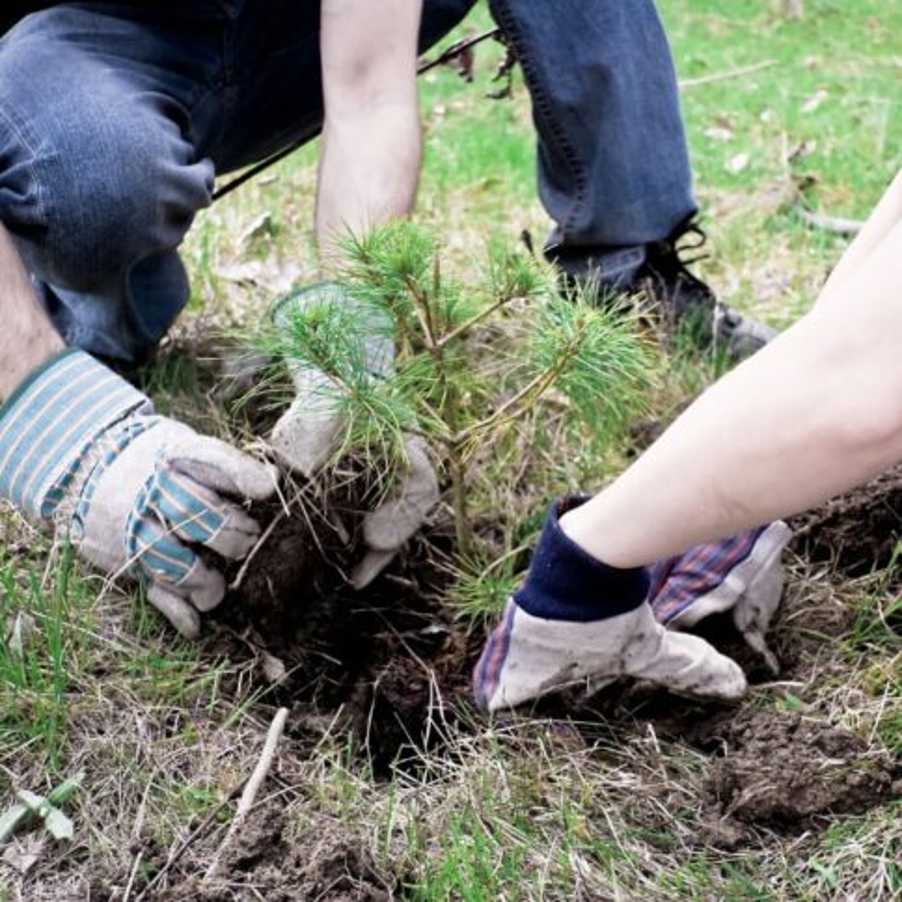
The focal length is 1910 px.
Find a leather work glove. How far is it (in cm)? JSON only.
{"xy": [327, 429], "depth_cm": 145.6}
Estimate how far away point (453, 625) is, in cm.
153.2
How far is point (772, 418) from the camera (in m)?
1.214
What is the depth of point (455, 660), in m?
1.504
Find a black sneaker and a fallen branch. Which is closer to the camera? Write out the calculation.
Black sneaker: pixel (664, 289), depth: about 197.3 cm
Fallen branch: pixel (250, 791), depth: about 131.9 cm
Depths: 131.9 < 197.3
Closer to the camera: fallen branch
